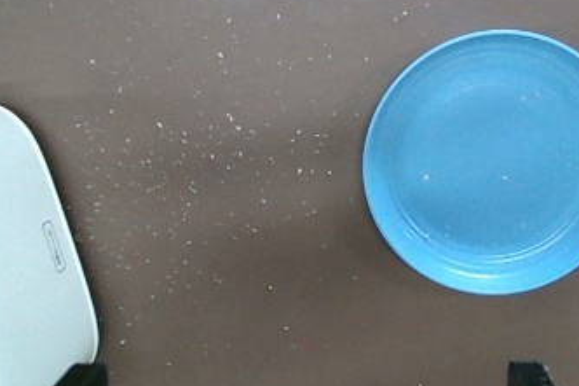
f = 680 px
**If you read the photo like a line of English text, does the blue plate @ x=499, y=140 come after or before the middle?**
after

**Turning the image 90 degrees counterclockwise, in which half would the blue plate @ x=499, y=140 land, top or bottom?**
top

